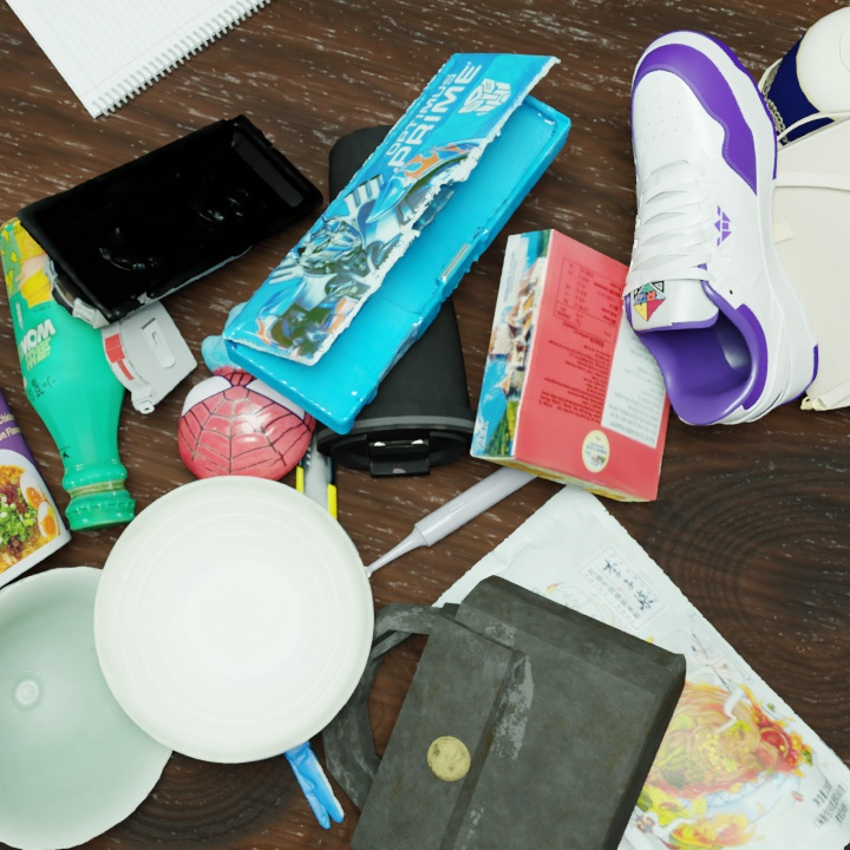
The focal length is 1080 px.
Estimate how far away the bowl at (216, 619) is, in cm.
70.0
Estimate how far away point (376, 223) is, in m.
0.590
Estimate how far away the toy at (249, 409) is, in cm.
72.1
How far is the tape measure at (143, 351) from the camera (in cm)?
71.9
